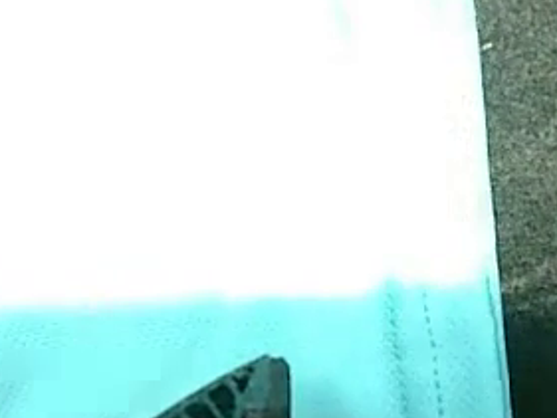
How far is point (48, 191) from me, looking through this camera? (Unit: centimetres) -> Roughly 17.1 centimetres
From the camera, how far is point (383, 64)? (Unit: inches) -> Roughly 6.3 inches
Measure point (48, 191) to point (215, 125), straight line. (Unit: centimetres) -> Roughly 3.4 centimetres
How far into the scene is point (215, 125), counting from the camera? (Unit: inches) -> Roughly 6.5 inches
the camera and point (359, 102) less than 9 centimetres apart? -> No
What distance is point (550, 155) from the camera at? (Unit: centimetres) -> Roughly 17.3 centimetres
